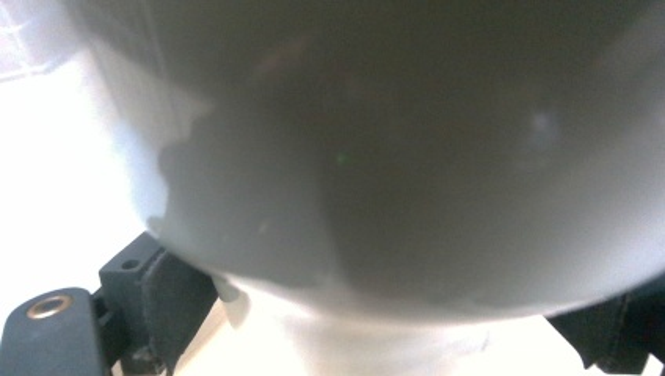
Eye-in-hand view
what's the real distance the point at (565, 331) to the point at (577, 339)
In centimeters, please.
0.3 centimeters
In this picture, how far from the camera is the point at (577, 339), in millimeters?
73 millimeters
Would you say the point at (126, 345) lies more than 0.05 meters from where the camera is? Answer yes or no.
yes
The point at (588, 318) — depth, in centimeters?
7.0 centimeters
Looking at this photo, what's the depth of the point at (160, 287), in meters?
0.068 meters
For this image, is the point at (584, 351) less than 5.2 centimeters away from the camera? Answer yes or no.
no
